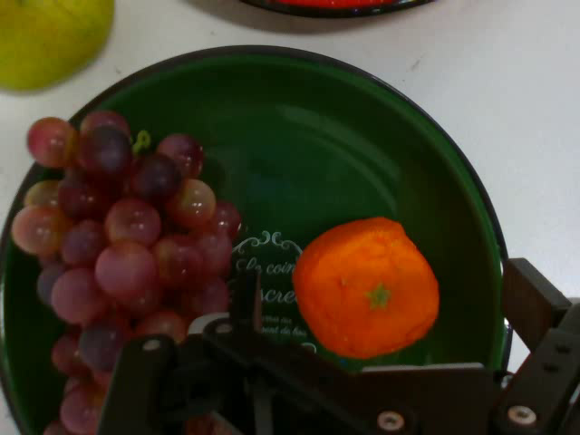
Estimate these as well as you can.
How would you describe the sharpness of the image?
The image is somewhat soft and lacks fine detail.

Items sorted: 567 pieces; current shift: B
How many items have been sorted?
567 pieces

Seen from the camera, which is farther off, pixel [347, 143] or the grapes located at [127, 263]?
pixel [347, 143]

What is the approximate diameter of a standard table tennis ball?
A standard table tennis ball is about 40 millimetres in diameter.

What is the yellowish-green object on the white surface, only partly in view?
It appears to be a round, yellowish-green fruit.

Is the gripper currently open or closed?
The gripper is open.

